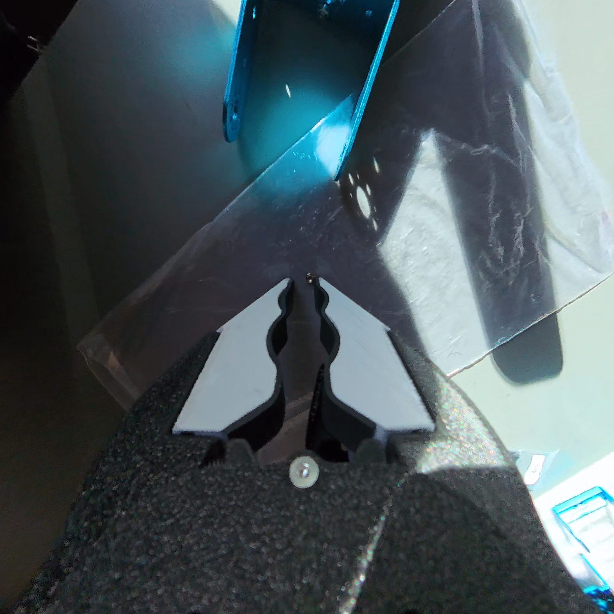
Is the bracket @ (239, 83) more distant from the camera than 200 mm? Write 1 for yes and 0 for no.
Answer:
0
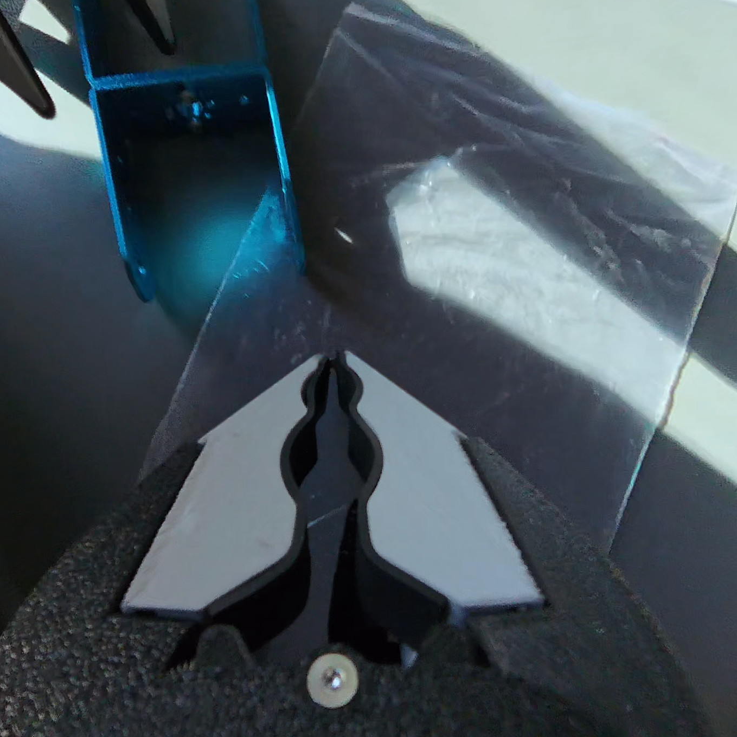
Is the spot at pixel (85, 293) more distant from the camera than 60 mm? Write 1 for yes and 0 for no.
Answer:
1
